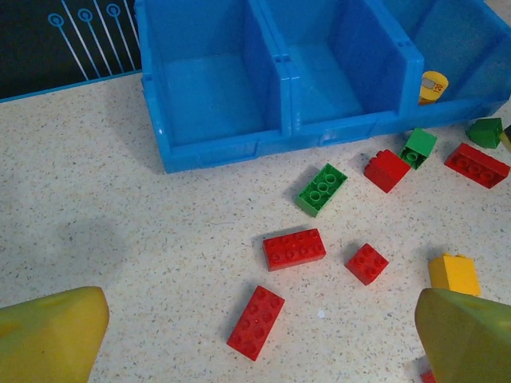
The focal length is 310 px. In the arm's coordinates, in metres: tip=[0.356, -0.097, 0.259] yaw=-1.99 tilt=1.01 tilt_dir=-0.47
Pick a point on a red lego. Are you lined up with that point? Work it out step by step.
Red lego: at (251, 331)
Spot straight below the gripper: (243, 351)
Gap right in the picture ~ 0.007 m
Gap up in the picture ~ 0.017 m
Picture right, in the arm's axes = (cos(yaw), sin(yaw)) = (cos(-1.99), sin(-1.99)) = (-0.407, -0.913)
Picture up, in the arm's axes = (-sin(yaw), cos(yaw)) = (0.913, -0.407)
Move = gap right * picture right + gap up * picture up = 0.007 * (-0.407, -0.913) + 0.017 * (0.913, -0.407) = (0.013, -0.013) m
New position = tip + move = (0.356, -0.097) + (0.013, -0.013) = (0.369, -0.110) m
Length of the move = sqrt(0.013**2 + (-0.013)**2) = 0.018 m
Lined up (within 0.02 m)? 0.018 < 0.02, so yes
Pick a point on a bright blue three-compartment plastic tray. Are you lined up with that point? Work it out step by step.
Bright blue three-compartment plastic tray: at (249, 79)
Spot straight below the gripper: (243, 351)
Gap right in the picture ~ -0.001 m
Gap up in the picture ~ 0.376 m
Picture right, in the arm's axes = (cos(yaw), sin(yaw)) = (cos(-1.99), sin(-1.99)) = (-0.407, -0.913)
Picture up, in the arm's axes = (-sin(yaw), cos(yaw)) = (0.913, -0.407)
Move = gap right * picture right + gap up * picture up = -0.001 * (-0.407, -0.913) + 0.376 * (0.913, -0.407) = (0.344, -0.152) m
New position = tip + move = (0.356, -0.097) + (0.344, -0.152) = (0.700, -0.249) m
Length of the move = sqrt(0.344**2 + (-0.152)**2) = 0.376 m
Lined up (within 0.02 m)? 0.376 >= 0.02, so no
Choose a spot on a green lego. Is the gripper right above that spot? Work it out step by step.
Green lego: at (313, 199)
Spot straight below the gripper: (243, 351)
Gap right in the picture ~ 0.079 m
Gap up in the picture ~ 0.166 m
Picture right, in the arm's axes = (cos(yaw), sin(yaw)) = (cos(-1.99), sin(-1.99)) = (-0.407, -0.913)
Picture up, in the arm's axes = (-sin(yaw), cos(yaw)) = (0.913, -0.407)
Move = gap right * picture right + gap up * picture up = 0.079 * (-0.407, -0.913) + 0.166 * (0.913, -0.407) = (0.119, -0.140) m
New position = tip + move = (0.356, -0.097) + (0.119, -0.140) = (0.475, -0.237) m
Length of the move = sqrt(0.119**2 + (-0.140)**2) = 0.184 m
Lined up (within 0.02 m)? 0.184 >= 0.02, so no
